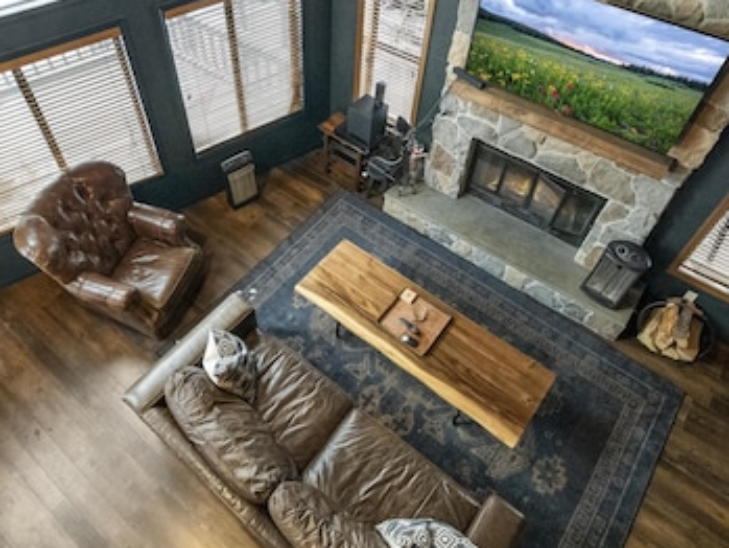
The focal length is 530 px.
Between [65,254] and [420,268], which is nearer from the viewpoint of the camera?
[65,254]

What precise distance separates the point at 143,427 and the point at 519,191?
12.7 ft

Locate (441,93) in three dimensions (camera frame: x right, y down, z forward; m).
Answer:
(0.70, -1.72, 4.99)

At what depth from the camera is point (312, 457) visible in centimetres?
357

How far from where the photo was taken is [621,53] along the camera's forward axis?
12.3ft

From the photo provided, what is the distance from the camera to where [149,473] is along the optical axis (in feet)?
12.5

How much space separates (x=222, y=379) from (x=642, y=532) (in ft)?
9.59

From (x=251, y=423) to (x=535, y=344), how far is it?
259cm

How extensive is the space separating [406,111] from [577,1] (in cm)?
208

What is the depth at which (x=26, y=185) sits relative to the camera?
419 cm

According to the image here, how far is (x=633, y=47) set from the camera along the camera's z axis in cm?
367

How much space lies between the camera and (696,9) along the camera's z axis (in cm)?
344

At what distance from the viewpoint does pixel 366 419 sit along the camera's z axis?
146 inches

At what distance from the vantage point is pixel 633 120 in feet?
13.2

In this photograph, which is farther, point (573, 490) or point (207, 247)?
point (207, 247)

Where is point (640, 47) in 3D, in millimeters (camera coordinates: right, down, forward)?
(1815, -1535, 3648)

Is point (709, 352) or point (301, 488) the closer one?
point (301, 488)

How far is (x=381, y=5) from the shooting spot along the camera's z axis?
4795 millimetres

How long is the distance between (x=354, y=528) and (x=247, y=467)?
0.64 meters

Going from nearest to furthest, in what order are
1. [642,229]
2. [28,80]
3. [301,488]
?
1. [301,488]
2. [28,80]
3. [642,229]

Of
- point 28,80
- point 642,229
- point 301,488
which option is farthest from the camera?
point 642,229

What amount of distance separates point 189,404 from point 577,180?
11.5 ft

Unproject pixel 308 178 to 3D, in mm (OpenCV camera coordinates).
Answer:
(-662, -1085, 5866)
